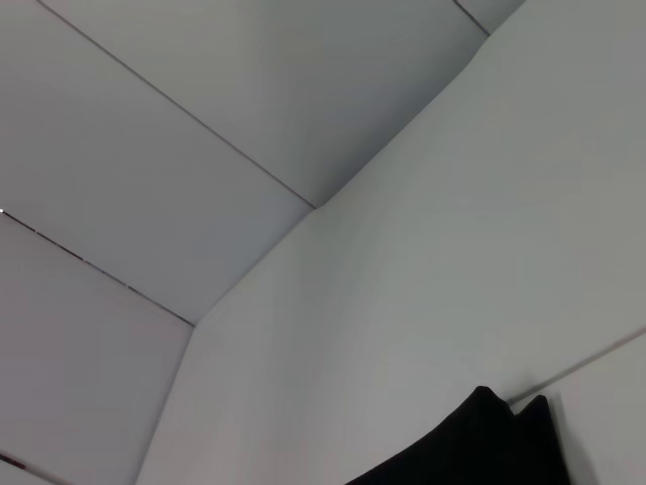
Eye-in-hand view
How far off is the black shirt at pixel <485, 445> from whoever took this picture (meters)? 0.396 meters
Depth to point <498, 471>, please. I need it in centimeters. 37.9 centimeters
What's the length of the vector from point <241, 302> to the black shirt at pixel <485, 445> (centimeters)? 70.7 centimeters
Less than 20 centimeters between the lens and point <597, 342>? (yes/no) No
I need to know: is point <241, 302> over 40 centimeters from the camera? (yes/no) Yes
